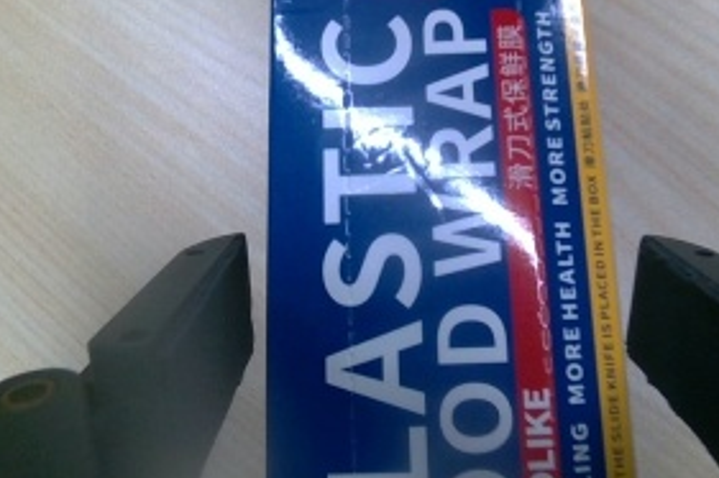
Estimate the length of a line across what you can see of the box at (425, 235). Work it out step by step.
Physical size ≈ 4.9 cm
Edges: (269, 235), (610, 235)
Size in the image = 610 - 269 = 341 px
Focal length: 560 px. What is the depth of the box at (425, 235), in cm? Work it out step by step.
Distance from the camera = focal length * physical size / size in the image = 560 * 4.9 / 341 = 8.0 cm
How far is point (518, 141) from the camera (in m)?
0.08
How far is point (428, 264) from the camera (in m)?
0.08
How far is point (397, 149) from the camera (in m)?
0.08
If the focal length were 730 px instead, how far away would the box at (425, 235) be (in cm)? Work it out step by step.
Distance from the camera = focal length * physical size / size in the image = 730 * 4.9 / 341 = 10.5 cm
